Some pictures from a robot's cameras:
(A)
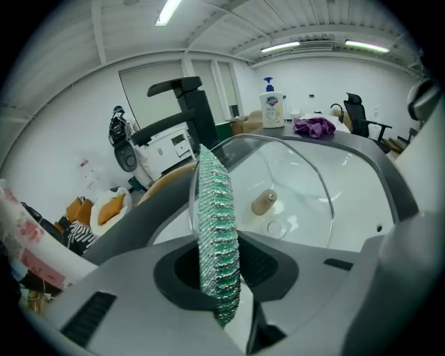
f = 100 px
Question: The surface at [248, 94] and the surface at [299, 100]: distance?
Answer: 199 cm

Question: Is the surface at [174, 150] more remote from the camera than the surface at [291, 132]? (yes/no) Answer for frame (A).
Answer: yes

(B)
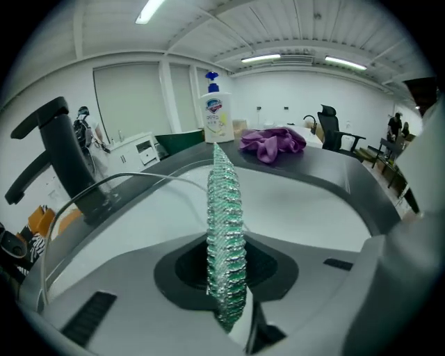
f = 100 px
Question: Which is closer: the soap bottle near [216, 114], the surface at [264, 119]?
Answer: the soap bottle near [216, 114]

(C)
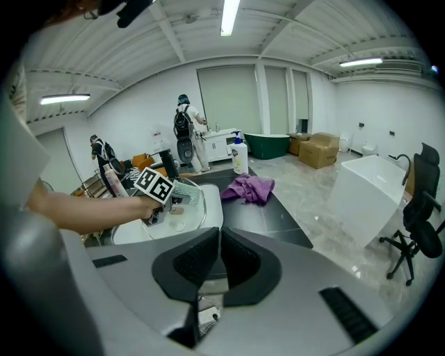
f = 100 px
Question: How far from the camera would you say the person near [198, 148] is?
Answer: 215 cm

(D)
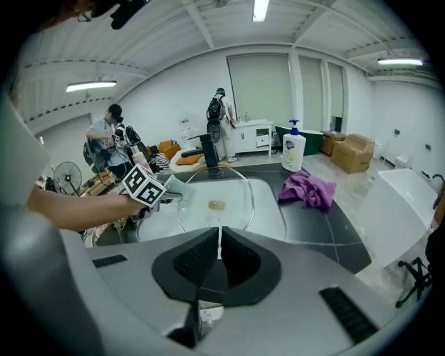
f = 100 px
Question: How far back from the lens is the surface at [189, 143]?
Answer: 254 cm

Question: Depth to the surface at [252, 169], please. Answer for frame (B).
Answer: 18 cm

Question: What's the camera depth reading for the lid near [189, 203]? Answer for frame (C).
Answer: 39 cm

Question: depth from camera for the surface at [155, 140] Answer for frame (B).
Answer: 210 cm

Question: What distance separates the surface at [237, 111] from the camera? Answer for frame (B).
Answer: 428 cm

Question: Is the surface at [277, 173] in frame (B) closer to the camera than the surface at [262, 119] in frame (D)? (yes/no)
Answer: yes

